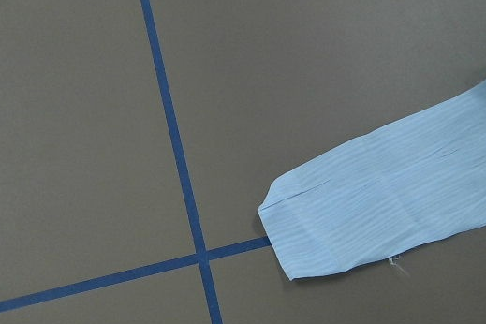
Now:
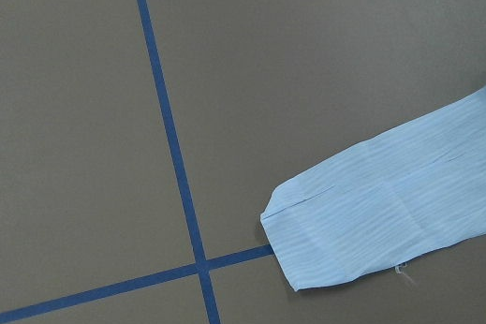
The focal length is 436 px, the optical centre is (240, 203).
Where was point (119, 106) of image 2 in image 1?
[132, 126]
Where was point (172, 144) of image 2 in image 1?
[177, 150]
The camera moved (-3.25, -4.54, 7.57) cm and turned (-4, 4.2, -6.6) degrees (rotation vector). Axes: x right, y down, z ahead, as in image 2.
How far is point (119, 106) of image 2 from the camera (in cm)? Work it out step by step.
Match in image 1: (132, 126)
Lens distortion: small
Without the rotation = (132, 126) rotated by (4, -4.2, 6.6) degrees = (107, 78)
Disparity in y = 78 - 106 = -28 px
Pixels from centre = 78 - 203 = -125 px
Depth = (focal length × move down - pixels from centre × move ahead) / disparity = (436 × (-4.54) - (-125) × 7.57) / (-28) = (-1979.44 - (-946.25)) / (-28) = -1033.19 / (-28) = 36.9 cm
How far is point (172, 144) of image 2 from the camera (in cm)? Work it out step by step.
Match in image 1: (177, 150)
Lens distortion: small
Without the rotation = (177, 150) rotated by (4, -4.2, 6.6) degrees = (152, 109)
Disparity in y = 109 - 144 = -35 px
Pixels from centre = 109 - 203 = -94 px
Depth = (focal length × move down - pixels from centre × move ahead) / disparity = (436 × (-4.54) - (-94) × 7.57) / (-35) = (-1979.44 - (-711.58)) / (-35) = -1267.86 / (-35) = 36.2 cm
